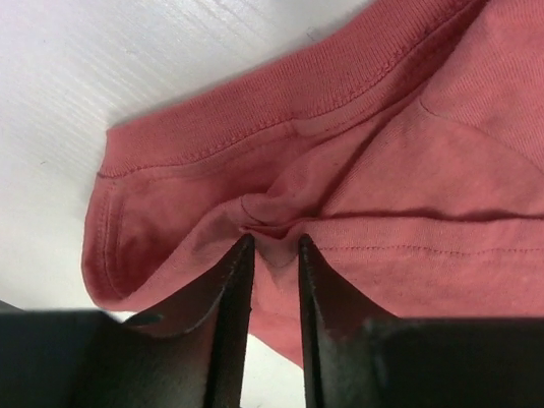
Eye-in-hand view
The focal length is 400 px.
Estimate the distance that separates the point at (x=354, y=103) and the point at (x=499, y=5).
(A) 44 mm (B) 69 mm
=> (A)
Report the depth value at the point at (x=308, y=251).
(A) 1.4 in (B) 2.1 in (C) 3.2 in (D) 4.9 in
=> (D)
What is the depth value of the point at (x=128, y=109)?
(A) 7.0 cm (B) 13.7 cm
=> (B)
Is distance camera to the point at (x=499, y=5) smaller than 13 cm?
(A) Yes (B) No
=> (A)
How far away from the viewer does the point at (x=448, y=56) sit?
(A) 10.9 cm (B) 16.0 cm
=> (A)
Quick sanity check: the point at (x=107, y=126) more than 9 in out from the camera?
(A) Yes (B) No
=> (B)
